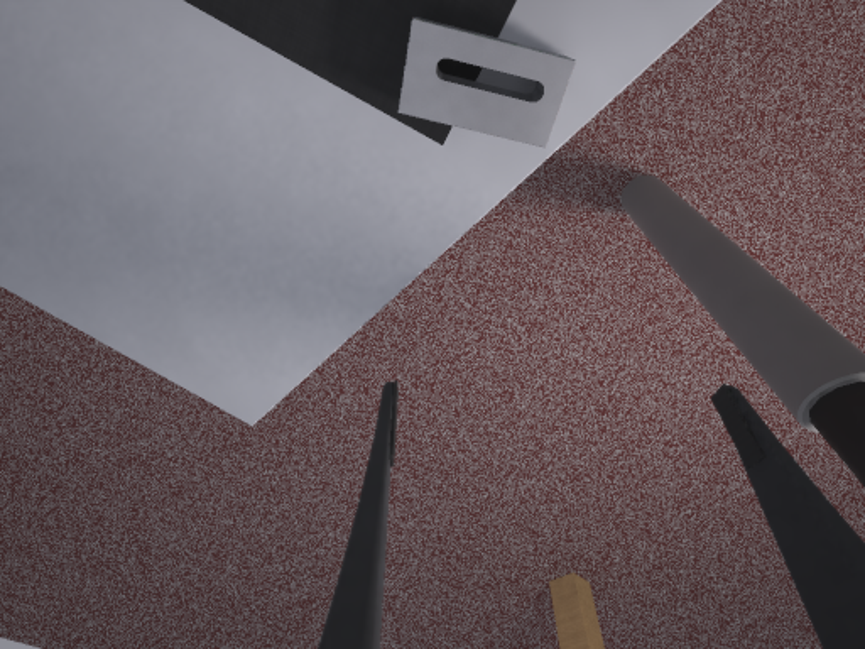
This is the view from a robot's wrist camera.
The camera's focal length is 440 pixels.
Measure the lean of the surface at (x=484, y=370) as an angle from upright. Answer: about 90 deg
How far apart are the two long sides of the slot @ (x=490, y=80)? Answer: about 1.3 cm
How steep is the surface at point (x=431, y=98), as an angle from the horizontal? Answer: about 0 deg
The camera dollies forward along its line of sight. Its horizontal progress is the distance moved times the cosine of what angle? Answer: about 54 deg
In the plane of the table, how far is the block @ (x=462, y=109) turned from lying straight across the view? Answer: about 12 deg
